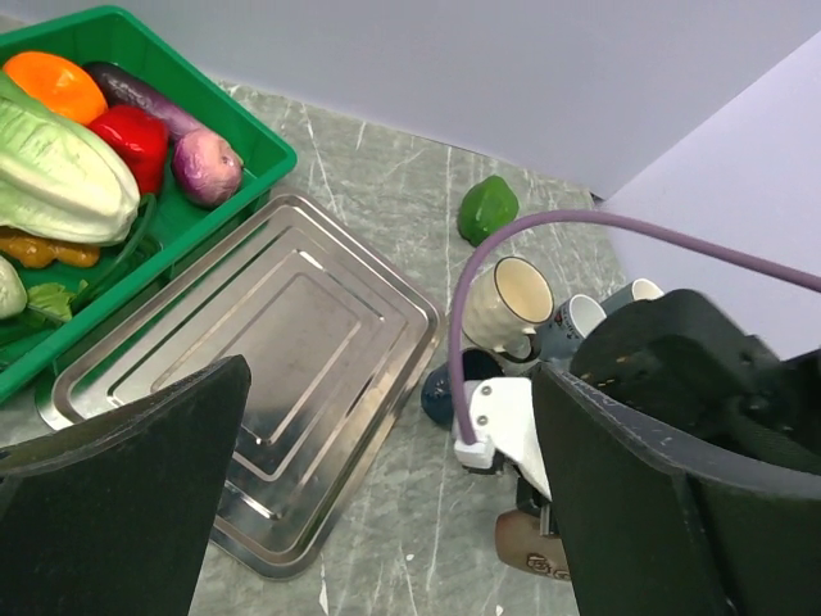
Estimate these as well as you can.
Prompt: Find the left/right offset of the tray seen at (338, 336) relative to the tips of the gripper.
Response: 72 mm left.

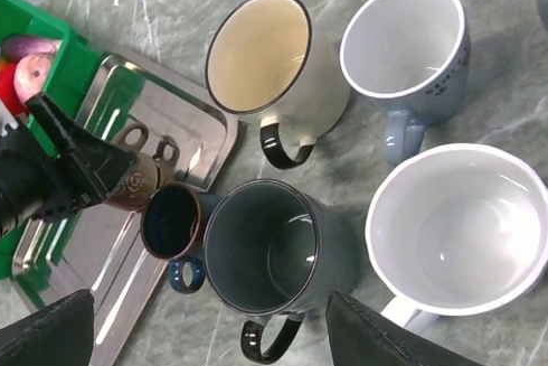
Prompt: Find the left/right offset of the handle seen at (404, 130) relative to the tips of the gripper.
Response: 111 mm right.

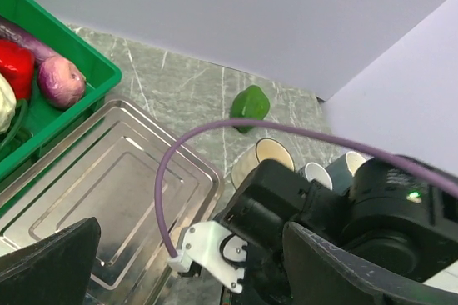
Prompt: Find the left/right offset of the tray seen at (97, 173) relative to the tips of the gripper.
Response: 155 mm left.

